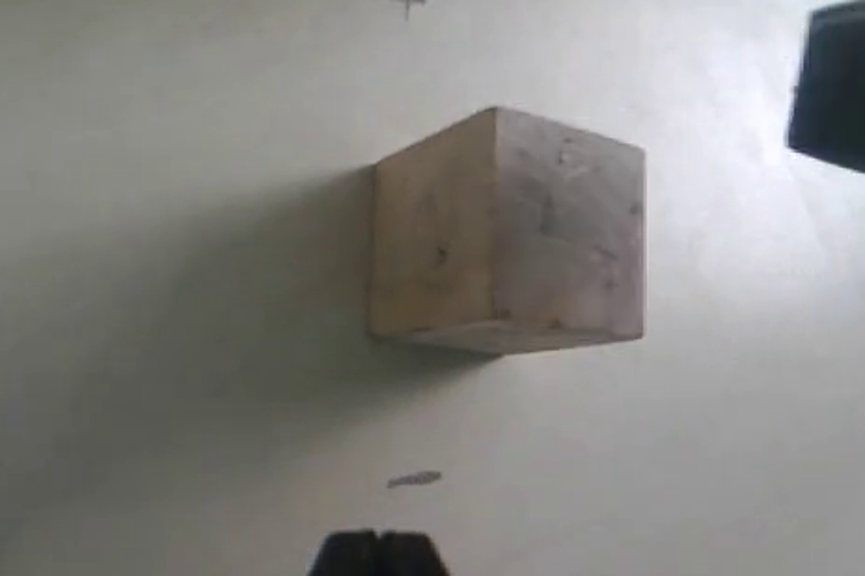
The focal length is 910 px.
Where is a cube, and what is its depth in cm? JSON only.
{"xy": [511, 217], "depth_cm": 14.8}
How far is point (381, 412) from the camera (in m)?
0.189
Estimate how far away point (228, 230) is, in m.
0.173
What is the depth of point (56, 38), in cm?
15.8
